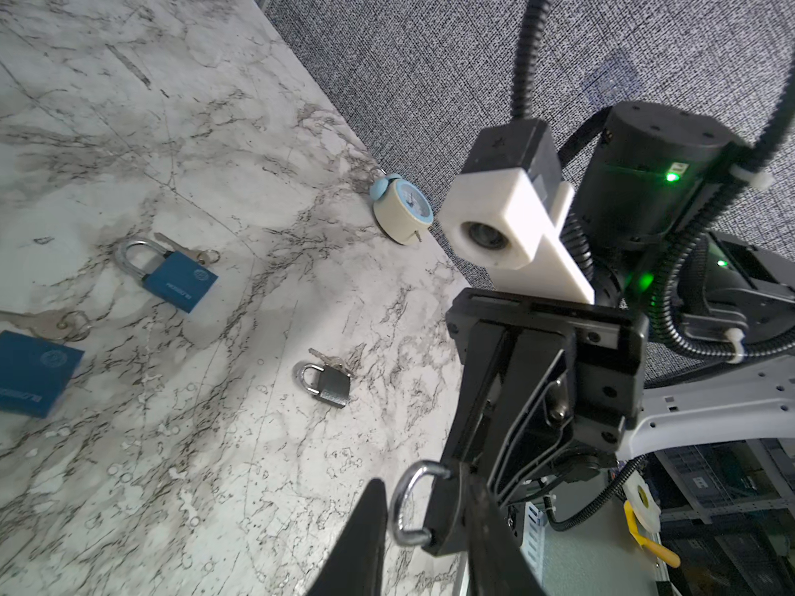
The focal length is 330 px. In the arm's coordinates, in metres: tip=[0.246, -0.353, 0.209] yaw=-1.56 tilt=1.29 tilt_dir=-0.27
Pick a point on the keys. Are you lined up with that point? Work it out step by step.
Keys: pixel (44, 322)
Spot straight below the gripper: (194, 565)
Error right in the image ≈ -0.127 m
Error up in the image ≈ 0.105 m
Image right, in the arm's axes = (cos(yaw), sin(yaw)) = (cos(-1.56), sin(-1.56)) = (0.011, -1.000)
Image up, in the arm's axes = (-sin(yaw), cos(yaw)) = (1.000, 0.011)
Move = error right × image right + error up × image up = -0.127 × (0.011, -1.000) + 0.105 × (1.000, 0.011) = (0.104, 0.128) m
Target = tip + move = (0.246, -0.353) + (0.104, 0.128) = (0.350, -0.225) m
Length of the move = √(0.104² + 0.128²) = 0.165 m
Lined up (within 0.02 m)? 0.165 ≥ 0.02, so no
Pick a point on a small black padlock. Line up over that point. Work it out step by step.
Small black padlock: pixel (326, 384)
Spot straight below the gripper: (194, 565)
Error right in the image ≈ 0.056 m
Error up in the image ≈ 0.129 m
Image right, in the arm's axes = (cos(yaw), sin(yaw)) = (cos(-1.56), sin(-1.56)) = (0.011, -1.000)
Image up, in the arm's axes = (-sin(yaw), cos(yaw)) = (1.000, 0.011)
Move = error right × image right + error up × image up = 0.056 × (0.011, -1.000) + 0.129 × (1.000, 0.011) = (0.130, -0.055) m
Target = tip + move = (0.246, -0.353) + (0.130, -0.055) = (0.376, -0.408) m
Length of the move = √(0.130² + (-0.055)²) = 0.141 m
Already lined up (within 0.02 m)? 0.141 ≥ 0.02, so no
